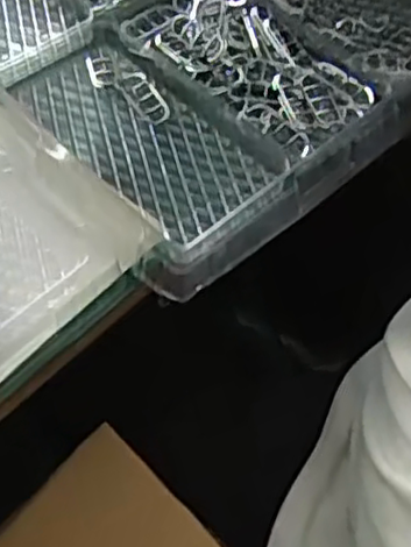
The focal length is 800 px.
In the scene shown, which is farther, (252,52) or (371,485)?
(252,52)

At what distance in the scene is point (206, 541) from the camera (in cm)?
49.8

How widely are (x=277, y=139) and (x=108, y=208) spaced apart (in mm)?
124

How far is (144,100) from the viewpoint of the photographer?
0.54 meters

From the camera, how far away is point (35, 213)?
49.6 centimetres

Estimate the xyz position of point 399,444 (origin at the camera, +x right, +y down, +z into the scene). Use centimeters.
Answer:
(10.9, 9.4, 46.1)

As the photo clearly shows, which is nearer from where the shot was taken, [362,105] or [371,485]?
[371,485]

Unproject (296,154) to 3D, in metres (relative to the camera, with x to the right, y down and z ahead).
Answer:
(0.060, -0.079, 0.520)

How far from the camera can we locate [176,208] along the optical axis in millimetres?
505

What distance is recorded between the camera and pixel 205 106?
539mm

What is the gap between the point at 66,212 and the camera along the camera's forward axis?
0.49 meters

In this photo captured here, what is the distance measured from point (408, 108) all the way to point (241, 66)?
12.0 cm

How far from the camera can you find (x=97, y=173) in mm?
504

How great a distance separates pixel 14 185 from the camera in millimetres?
504

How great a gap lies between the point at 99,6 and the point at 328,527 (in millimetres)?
396

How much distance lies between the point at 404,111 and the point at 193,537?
301 mm

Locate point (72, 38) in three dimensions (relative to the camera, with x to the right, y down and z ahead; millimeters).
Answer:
(-96, -169, 560)

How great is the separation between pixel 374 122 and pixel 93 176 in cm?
18.4

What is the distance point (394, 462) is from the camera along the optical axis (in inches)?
17.91

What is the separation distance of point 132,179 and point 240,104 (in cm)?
9.3
